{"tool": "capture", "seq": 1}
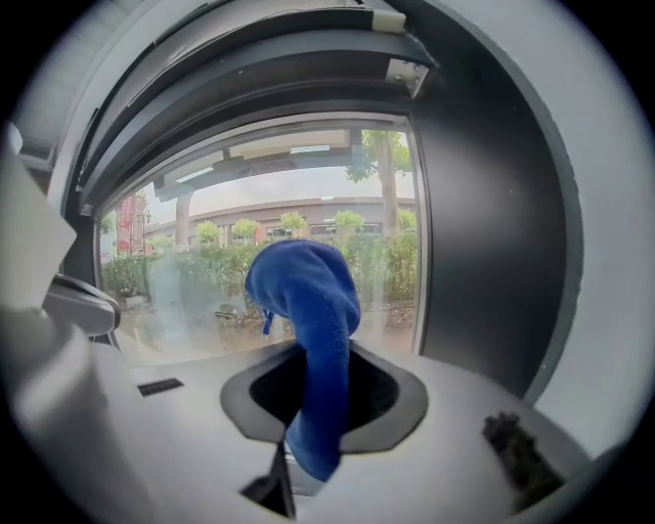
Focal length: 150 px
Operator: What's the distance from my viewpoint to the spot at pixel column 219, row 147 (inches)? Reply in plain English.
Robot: The range from the camera to the spot at pixel column 219, row 147 is 6.3 inches.
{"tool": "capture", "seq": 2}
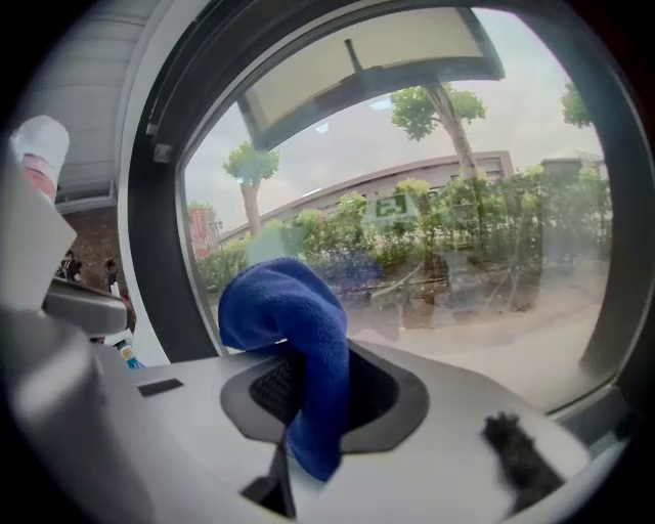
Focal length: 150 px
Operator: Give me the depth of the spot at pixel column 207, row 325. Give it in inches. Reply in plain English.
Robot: The spot at pixel column 207, row 325 lies at roughly 12.1 inches from the camera.
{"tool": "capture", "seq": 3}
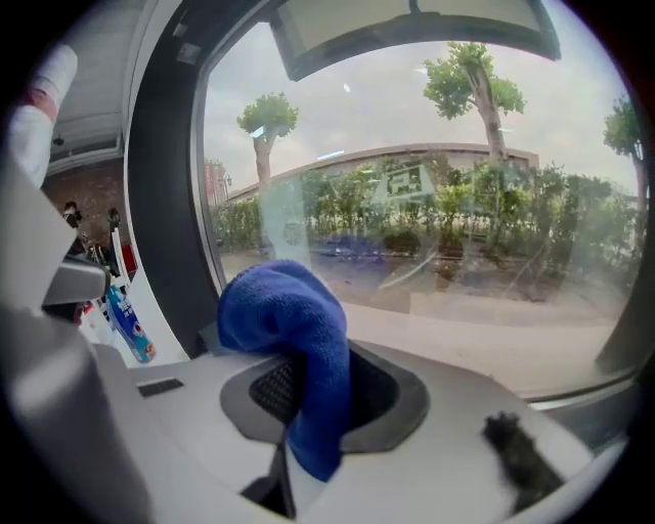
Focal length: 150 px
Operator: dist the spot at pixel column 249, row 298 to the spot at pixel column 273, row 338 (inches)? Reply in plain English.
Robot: Between the spot at pixel column 249, row 298 and the spot at pixel column 273, row 338, the distance is 1.1 inches.
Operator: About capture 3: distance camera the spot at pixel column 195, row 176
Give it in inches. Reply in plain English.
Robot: From the lens, the spot at pixel column 195, row 176 is about 8.4 inches away.
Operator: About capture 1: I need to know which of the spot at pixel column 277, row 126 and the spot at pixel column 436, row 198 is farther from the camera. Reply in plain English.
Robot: Of the spot at pixel column 277, row 126 and the spot at pixel column 436, row 198, the more remote from the camera is the spot at pixel column 277, row 126.
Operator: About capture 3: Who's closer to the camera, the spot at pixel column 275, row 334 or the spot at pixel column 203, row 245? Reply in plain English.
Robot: Of the spot at pixel column 275, row 334 and the spot at pixel column 203, row 245, nearest the camera position is the spot at pixel column 275, row 334.
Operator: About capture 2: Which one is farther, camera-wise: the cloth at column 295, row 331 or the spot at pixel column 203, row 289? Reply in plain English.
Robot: As for the cloth at column 295, row 331 and the spot at pixel column 203, row 289, the farther away is the spot at pixel column 203, row 289.
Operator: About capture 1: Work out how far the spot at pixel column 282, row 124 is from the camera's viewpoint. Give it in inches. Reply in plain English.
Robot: The spot at pixel column 282, row 124 has a depth from the camera of 5.7 inches.
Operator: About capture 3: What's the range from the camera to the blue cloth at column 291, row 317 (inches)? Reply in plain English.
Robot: The blue cloth at column 291, row 317 is at a depth of 3.1 inches.
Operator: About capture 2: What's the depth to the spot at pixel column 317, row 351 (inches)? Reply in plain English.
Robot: The range from the camera to the spot at pixel column 317, row 351 is 2.7 inches.
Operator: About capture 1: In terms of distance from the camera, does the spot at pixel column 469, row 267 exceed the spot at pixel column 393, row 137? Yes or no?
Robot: No
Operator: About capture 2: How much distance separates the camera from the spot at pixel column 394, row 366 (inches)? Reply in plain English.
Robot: Looking through the camera, the spot at pixel column 394, row 366 is about 2.5 inches away.
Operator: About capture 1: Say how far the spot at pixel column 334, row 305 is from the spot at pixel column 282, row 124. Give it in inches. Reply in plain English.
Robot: The spot at pixel column 282, row 124 lies at a distance from the spot at pixel column 334, row 305 of about 8.2 inches.
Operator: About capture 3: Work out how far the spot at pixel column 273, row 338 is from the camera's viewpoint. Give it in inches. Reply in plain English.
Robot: Relative to the camera, the spot at pixel column 273, row 338 sits at a depth of 3.3 inches.
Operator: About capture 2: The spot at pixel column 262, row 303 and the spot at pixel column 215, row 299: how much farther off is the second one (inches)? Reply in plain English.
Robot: From the viewpoint, the spot at pixel column 215, row 299 is farther than the spot at pixel column 262, row 303 by approximately 9.6 inches.
